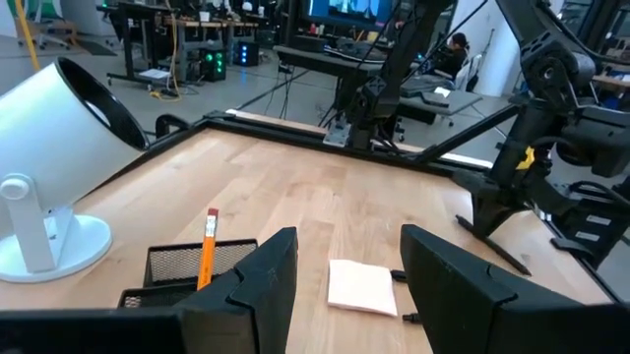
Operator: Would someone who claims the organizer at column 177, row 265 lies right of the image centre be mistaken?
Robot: yes
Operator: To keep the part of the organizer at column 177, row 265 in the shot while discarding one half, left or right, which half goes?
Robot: right
